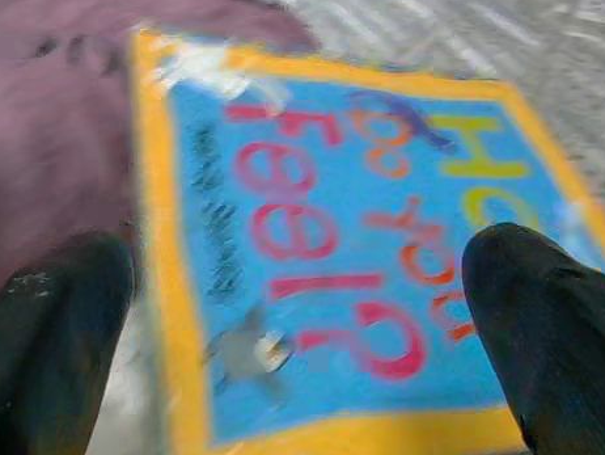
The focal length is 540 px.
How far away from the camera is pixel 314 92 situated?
0.640 feet

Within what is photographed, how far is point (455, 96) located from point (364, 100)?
51 millimetres

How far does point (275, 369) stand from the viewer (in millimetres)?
121

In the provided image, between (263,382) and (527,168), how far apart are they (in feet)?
0.481

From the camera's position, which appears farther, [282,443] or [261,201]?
[261,201]

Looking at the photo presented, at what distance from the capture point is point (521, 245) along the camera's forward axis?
3.53 inches

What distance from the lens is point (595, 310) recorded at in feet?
0.230

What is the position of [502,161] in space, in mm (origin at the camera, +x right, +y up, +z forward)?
(77, 25, 210)

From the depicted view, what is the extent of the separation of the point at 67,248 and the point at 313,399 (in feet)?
0.205

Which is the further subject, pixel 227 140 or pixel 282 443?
pixel 227 140

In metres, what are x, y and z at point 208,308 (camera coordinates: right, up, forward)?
(-0.023, -0.020, 0.127)

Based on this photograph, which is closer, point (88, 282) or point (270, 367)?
point (88, 282)

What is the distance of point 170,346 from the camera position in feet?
0.390

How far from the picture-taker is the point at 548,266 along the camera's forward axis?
0.265 feet

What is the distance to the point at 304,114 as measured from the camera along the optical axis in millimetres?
185

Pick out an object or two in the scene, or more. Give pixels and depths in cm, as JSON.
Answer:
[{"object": "book", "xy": [330, 265], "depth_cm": 14.6}]

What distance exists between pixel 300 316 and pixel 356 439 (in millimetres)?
32

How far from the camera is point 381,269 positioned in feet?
0.495
